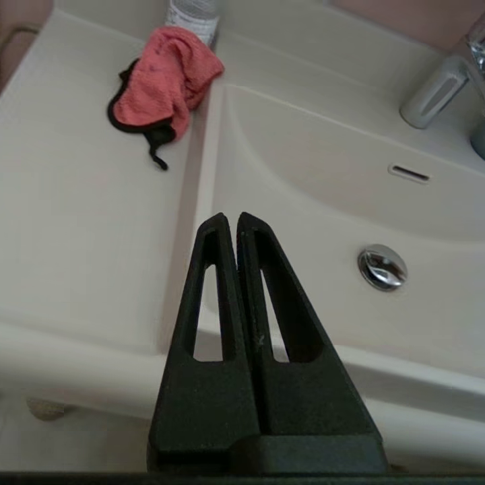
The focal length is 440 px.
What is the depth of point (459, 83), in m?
0.566
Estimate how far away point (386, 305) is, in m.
0.546
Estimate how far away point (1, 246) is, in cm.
37.8
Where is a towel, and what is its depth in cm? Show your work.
Location: (166, 84)
Endpoints: (136, 133), (194, 33)
Size in pixels = sqrt((194 - 136)**2 + (133 - 33)**2) = 116 px
Actual size ~ 13.7 cm
Distance from the camera = focal length * actual size / size in pixels = 440 * 13.7 / 116 = 52.0 cm
